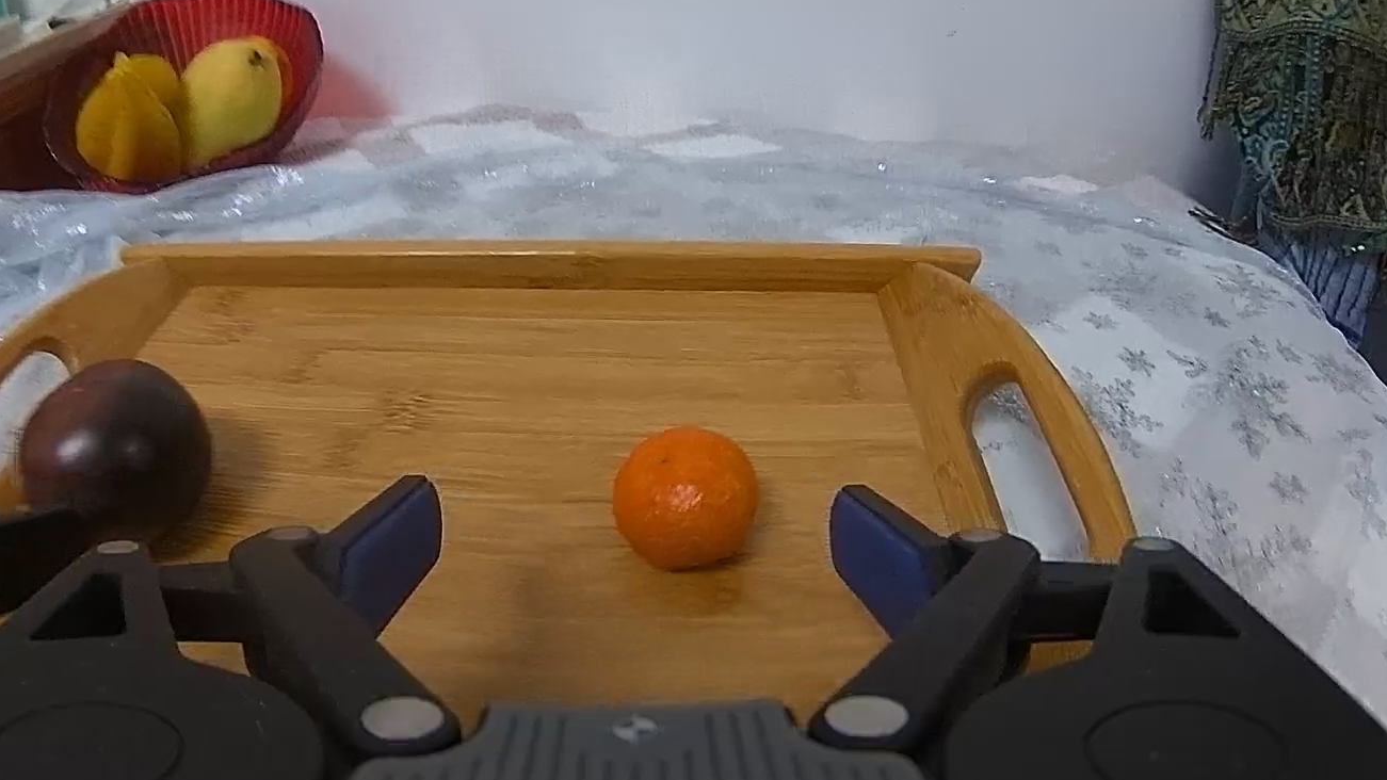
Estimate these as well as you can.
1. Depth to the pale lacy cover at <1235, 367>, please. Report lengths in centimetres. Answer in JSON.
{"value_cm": 27.9}
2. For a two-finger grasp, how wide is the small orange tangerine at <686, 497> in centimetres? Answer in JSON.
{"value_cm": 3.8}
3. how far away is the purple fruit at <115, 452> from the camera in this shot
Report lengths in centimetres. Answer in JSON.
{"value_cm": 17.9}
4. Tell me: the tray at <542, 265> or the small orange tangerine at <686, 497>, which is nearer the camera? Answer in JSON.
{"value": "small orange tangerine"}
